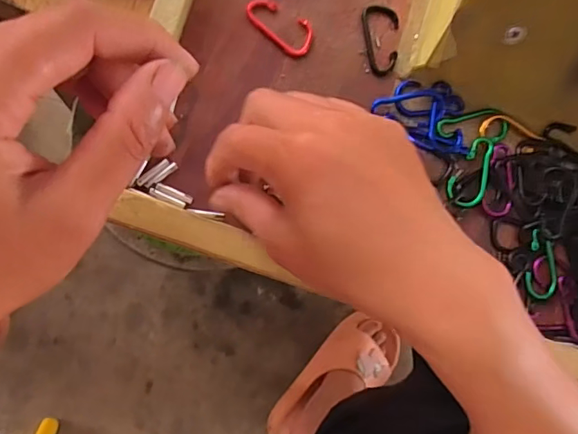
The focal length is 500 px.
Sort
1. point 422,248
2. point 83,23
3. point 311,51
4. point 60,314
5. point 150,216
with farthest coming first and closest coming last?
point 60,314 > point 311,51 > point 150,216 > point 422,248 > point 83,23

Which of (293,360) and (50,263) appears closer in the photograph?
(50,263)

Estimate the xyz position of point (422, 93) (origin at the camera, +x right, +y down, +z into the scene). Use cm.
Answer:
(8.1, -7.5, 31.9)

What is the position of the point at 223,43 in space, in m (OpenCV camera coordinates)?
(-0.040, -0.103, 0.301)

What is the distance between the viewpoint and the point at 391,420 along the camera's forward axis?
0.493 metres

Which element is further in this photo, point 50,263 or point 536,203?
point 536,203

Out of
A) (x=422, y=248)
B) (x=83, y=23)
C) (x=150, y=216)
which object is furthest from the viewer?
(x=150, y=216)

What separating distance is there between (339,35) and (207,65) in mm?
83

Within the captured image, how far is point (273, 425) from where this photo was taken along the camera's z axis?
74.2 centimetres

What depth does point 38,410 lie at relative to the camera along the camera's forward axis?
28.10 inches

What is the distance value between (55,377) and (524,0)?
29.27 inches

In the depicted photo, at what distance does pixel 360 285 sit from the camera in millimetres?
207

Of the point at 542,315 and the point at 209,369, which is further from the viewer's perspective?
the point at 209,369

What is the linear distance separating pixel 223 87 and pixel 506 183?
0.605ft

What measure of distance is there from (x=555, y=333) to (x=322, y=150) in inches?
8.76

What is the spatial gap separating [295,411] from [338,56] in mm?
569

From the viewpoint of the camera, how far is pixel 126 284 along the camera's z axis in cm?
75.3

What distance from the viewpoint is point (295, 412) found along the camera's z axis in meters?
0.731

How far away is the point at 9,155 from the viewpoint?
0.143m

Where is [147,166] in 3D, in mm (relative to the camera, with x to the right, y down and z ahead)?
(-81, -29, 283)

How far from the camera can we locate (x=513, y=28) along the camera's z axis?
287 millimetres

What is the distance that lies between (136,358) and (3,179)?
0.668m

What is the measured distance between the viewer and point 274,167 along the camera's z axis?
213mm
